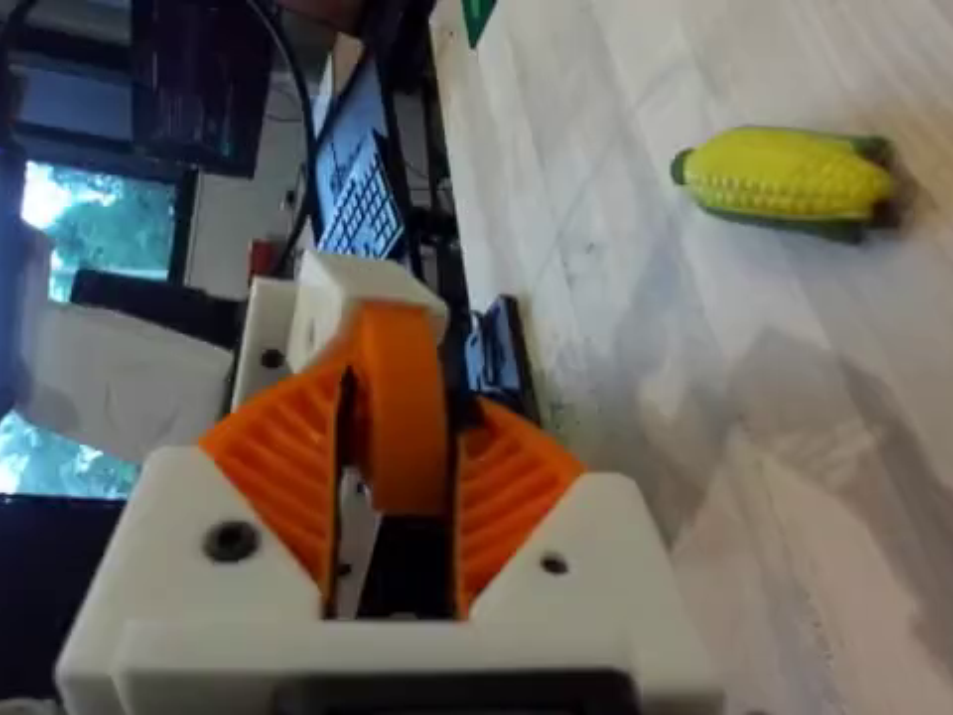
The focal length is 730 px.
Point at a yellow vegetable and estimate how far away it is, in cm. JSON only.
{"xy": [789, 177], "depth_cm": 24.3}
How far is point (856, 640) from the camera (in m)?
0.23
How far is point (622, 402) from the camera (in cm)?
36.5
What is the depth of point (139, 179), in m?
3.36
